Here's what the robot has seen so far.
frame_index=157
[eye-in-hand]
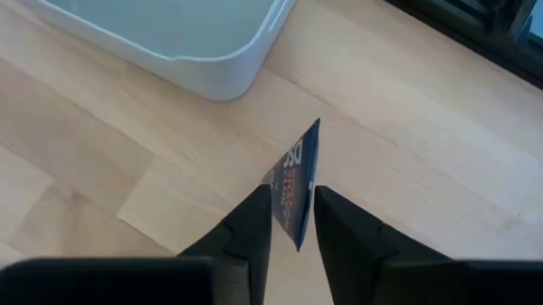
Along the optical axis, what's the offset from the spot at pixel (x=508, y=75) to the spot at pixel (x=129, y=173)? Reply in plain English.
-3.2 cm.

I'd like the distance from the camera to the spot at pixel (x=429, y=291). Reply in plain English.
4.5 cm.

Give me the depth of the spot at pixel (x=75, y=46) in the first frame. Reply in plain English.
Somewhere near 20.6 cm.

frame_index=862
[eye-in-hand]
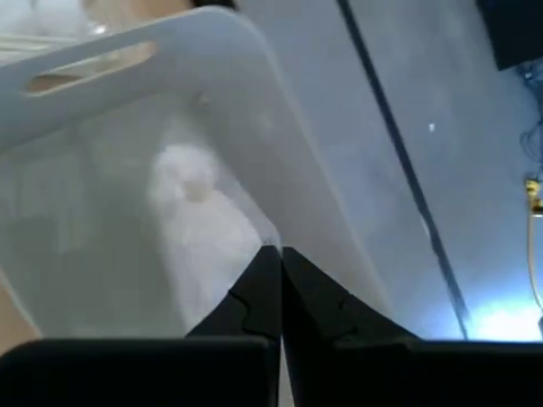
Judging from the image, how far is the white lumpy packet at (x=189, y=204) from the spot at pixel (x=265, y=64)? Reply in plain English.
Approximately 9.3 cm.

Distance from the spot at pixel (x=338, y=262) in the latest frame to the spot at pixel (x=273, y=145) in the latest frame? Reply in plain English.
roughly 7.3 cm

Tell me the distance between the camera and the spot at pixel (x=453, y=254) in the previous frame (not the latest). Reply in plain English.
Depth: 20.2 cm.

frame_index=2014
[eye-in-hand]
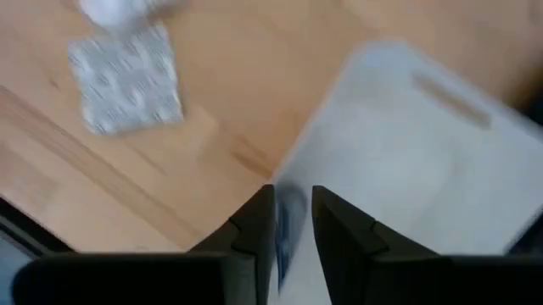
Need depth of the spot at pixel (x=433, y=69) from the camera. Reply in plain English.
Depth: 22.7 cm.

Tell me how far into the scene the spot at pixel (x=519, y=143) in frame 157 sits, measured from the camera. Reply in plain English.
Roughly 21.9 cm.

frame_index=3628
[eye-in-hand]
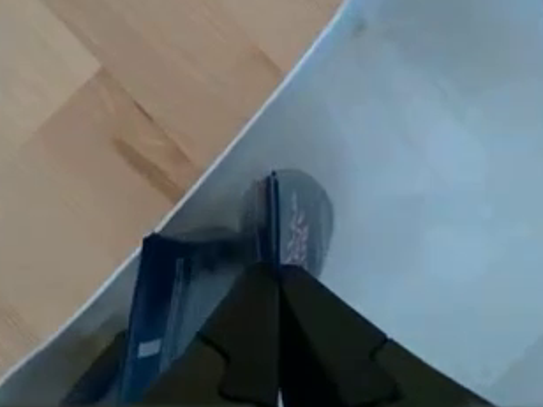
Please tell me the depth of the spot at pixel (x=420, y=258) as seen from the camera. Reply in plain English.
It's 21.5 cm away.

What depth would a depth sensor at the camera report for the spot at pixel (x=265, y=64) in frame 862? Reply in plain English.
That's 17.2 cm.

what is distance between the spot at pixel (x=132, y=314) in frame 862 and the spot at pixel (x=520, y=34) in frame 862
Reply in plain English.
265.4 cm

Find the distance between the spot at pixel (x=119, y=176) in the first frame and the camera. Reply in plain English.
Roughly 19.4 cm from the viewpoint.

